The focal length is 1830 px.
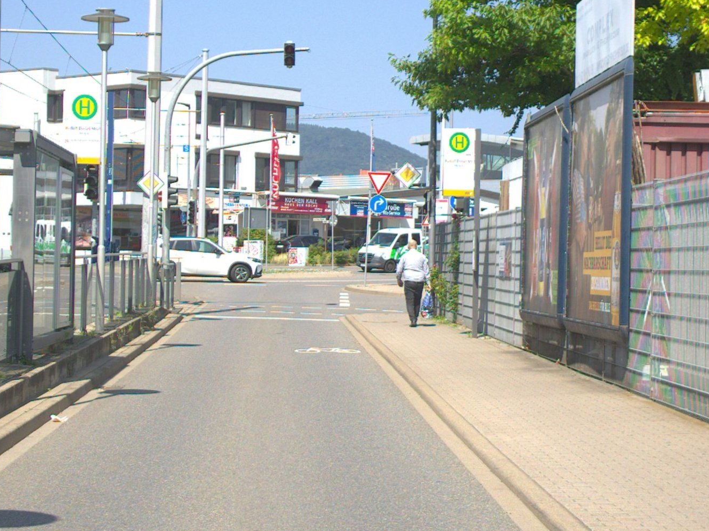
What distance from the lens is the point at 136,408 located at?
17353 millimetres

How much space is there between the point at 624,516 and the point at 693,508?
21.9 inches

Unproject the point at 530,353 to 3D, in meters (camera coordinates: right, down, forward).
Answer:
(2.38, 1.19, 24.92)

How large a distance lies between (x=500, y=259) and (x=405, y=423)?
1588cm

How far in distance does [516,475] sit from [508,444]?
1.82m

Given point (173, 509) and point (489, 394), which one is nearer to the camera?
point (173, 509)

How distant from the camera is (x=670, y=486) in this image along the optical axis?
11.3 m

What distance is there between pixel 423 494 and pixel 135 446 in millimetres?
3436

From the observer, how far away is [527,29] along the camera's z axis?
33241 millimetres

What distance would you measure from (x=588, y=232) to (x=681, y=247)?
5164mm

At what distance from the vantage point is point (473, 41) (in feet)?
111

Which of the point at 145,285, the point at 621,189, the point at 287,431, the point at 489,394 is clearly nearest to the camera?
the point at 287,431

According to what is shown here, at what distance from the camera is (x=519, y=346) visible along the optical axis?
86.8ft

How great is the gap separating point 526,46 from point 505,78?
488cm

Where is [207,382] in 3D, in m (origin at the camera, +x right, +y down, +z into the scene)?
(-1.64, 1.30, 20.49)

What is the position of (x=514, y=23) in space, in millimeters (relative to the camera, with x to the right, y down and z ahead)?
(2900, -4371, 33345)

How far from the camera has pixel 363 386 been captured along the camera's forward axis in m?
20.2

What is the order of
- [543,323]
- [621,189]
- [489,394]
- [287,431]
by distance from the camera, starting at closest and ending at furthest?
[287,431] < [489,394] < [621,189] < [543,323]

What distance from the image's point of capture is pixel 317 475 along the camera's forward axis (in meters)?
12.5

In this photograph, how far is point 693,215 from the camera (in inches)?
643

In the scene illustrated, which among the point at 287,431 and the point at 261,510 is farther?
the point at 287,431

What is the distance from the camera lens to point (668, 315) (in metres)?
17.3
